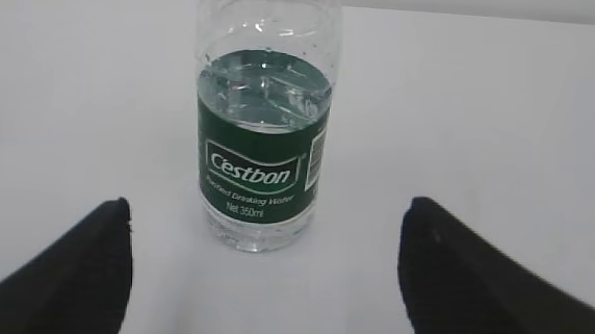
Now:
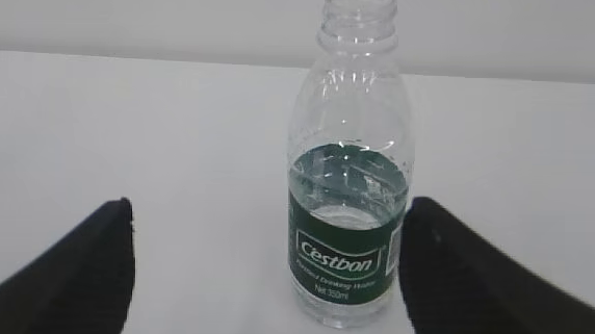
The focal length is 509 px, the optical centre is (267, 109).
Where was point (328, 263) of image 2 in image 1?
[240, 176]
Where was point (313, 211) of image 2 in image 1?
[224, 114]
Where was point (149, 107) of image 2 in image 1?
[48, 28]
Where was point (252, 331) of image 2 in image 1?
[156, 258]
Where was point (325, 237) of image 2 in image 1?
[237, 145]
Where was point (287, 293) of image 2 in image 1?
[198, 218]
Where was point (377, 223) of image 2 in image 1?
[296, 125]
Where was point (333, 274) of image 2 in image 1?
[246, 188]
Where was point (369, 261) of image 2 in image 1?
[287, 172]
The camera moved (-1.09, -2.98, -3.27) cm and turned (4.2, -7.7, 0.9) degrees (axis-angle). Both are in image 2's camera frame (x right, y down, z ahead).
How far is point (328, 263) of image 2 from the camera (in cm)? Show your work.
In image 1: (240, 176)
Lens distortion: small
Corrected for the turn = (240, 176) rotated by (-4.2, 7.7, -0.9) degrees = (310, 215)
Parallax in y = 215 - 263 = -48 px
Pixels from centre = 215 - 109 = 106 px
Depth = (focal length * move down - pixels from centre * move ahead) / parallax = (509 * (-2.98) - 106 * (-3.27)) / (-48) = (-1516.82 - (-346.62)) / (-48) = -1170.2 / (-48) = 24.4 cm
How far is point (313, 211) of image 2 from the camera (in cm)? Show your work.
In image 1: (224, 114)
Lens distortion: small
Corrected for the turn = (224, 114) rotated by (-4.2, 7.7, -0.9) degrees = (293, 152)
Parallax in y = 152 - 211 = -59 px
Pixels from centre = 152 - 109 = 43 px
Depth = (focal length * move down - pixels from centre * move ahead) / parallax = (509 * (-2.98) - 43 * (-3.27)) / (-59) = (-1516.82 - (-140.61)) / (-59) = -1376.21 / (-59) = 23.3 cm
